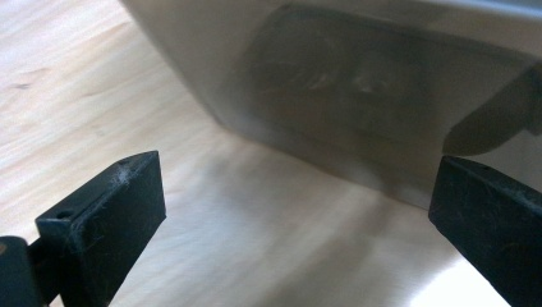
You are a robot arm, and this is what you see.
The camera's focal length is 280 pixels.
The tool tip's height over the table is 4 cm.
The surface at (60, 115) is 0 cm above the table.
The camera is 15 cm above the table.
